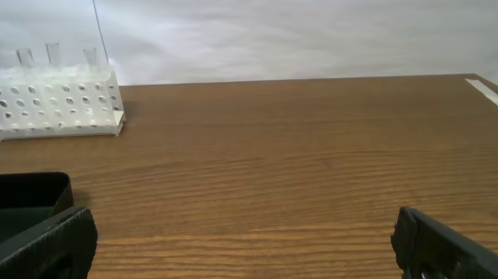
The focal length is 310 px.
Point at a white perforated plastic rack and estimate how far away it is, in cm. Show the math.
Pixel: (40, 101)
Edge pixels: (44, 67), (48, 136)
Apparent size = sqrt((48 - 44)^2 + (136 - 67)^2) = 69 px
Actual size: about 9.8 cm
Distance from the camera = focal length * actual size / apparent size = 310 * 9.8 / 69 = 44.0 cm
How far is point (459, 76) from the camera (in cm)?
65.3
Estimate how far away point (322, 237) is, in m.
0.303
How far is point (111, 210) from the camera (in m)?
0.331
